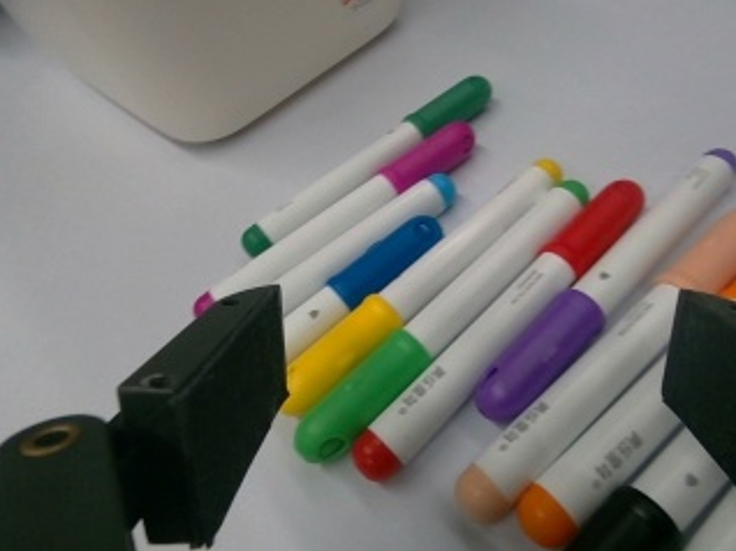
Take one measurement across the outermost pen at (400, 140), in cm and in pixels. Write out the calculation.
Real span ~ 13.5 cm
Endpoints: (241, 242), (489, 85)
Span in pixels = sqrt((489 - 241)**2 + (242 - 85)**2) = 294 px
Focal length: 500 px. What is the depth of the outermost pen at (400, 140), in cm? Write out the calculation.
Distance from the camera = focal length * real span / span in pixels = 500 * 13.5 / 294 = 23.0 cm
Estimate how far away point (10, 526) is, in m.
0.048
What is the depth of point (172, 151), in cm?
27.0
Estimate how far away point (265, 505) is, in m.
0.151
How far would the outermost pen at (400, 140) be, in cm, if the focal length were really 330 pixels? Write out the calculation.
Distance from the camera = focal length * real span / span in pixels = 330 * 13.5 / 294 = 15.2 cm
